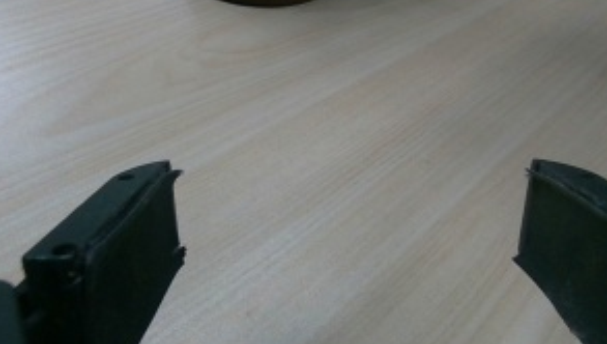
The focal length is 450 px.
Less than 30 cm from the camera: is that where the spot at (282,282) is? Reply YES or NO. YES.
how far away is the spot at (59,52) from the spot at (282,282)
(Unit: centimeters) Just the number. 16.4
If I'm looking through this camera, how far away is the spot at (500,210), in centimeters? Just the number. 18.6
